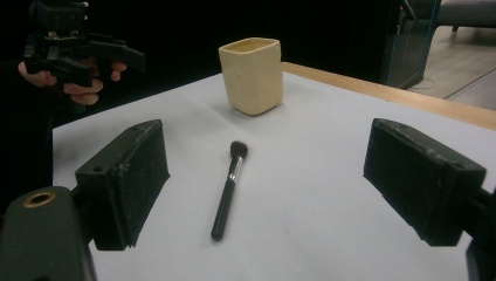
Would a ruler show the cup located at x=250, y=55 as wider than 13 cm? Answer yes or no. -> No.
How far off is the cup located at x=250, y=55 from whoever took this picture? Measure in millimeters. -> The cup located at x=250, y=55 sits about 380 mm away.
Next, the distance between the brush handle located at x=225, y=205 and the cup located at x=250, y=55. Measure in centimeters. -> 22.9 cm or so.
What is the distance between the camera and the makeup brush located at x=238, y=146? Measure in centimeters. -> Its depth is about 34.2 cm.
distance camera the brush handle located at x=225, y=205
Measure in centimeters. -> 26.0 cm or so.
